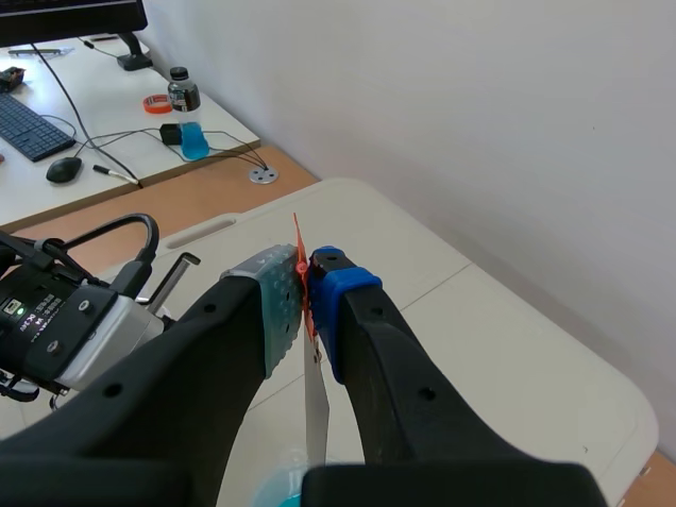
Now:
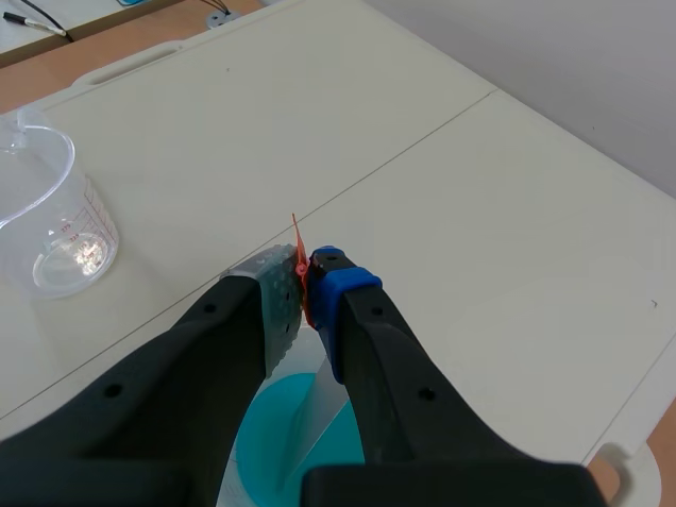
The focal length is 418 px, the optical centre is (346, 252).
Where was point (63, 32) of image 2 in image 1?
[136, 181]
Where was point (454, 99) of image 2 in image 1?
[438, 271]
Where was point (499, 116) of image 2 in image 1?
[471, 286]
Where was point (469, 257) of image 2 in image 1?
hidden
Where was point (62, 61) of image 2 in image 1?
[132, 203]
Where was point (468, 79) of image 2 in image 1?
[449, 254]
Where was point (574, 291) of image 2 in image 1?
[523, 435]
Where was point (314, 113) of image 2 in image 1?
hidden
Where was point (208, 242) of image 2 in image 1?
hidden
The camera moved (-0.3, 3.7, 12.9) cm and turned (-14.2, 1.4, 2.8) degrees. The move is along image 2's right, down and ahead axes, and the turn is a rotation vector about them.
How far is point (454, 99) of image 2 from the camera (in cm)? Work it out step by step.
Same point in image 1: (438, 271)
Lens distortion: small
Without the rotation = (438, 271) rotated by (14.2, -1.4, -2.8) degrees = (427, 162)
Disparity in y = 162 - 99 = 63 px
Pixels from centre = 162 - 252 = -90 px
Depth = (focal length * move down - pixels from centre * move ahead) / disparity = (418 * 3.7 - (-90) * 12.9) / 63 = (1546.6 - (-1161)) / 63 = 2707.6 / 63 = 43.0 cm
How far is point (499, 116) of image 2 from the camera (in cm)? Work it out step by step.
Same point in image 1: (471, 286)
Lens distortion: small
Without the rotation = (471, 286) rotated by (14.2, -1.4, -2.8) degrees = (460, 176)
Disparity in y = 176 - 116 = 60 px
Pixels from centre = 176 - 252 = -76 px
Depth = (focal length * move down - pixels from centre * move ahead) / disparity = (418 * 3.7 - (-76) * 12.9) / 60 = (1546.6 - (-980.4)) / 60 = 2527 / 60 = 42.1 cm
